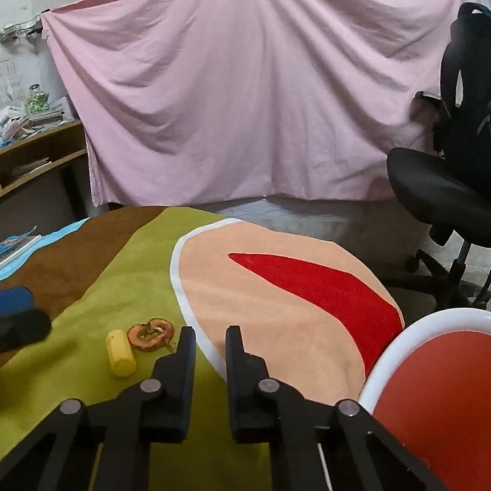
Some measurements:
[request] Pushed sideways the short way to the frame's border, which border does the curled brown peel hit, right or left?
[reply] left
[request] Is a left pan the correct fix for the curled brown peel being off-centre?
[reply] yes
